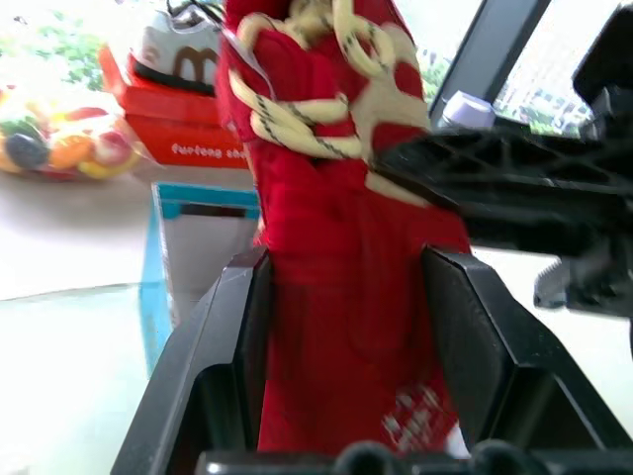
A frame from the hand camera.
* **more remote of the surface at (381, 153) and the surface at (125, 131):** surface at (125, 131)
* **true distance the shoe at pixel (346, 298) to the surface at (381, 153) (meters):** 0.041
* **the surface at (148, 152) vs the surface at (281, 223) closest:** surface at (281, 223)
* **the shoe at pixel (346, 298) z-depth (meters):** 0.095
* **camera depth of the surface at (227, 215) (meters):** 0.245
